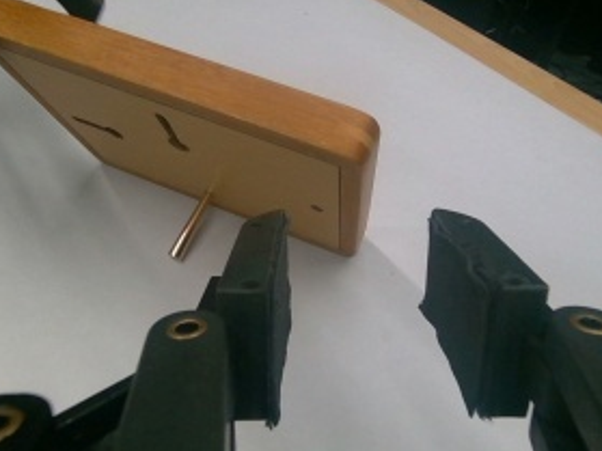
### Would the brass peg @ (x=190, y=223) be farther from the viewpoint than point (x=495, y=16)? Answer in JSON.
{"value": false}

### Quick one: depth of point (x=184, y=113) (metres)? Answer in JSON.
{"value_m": 0.175}

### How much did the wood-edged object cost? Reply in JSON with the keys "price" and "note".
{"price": null, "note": "The photo doesn't show what it cost, so I can't tell."}

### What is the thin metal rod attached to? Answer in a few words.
The wooden frame's flat back

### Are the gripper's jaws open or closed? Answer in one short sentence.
The gripper's jaws are open.

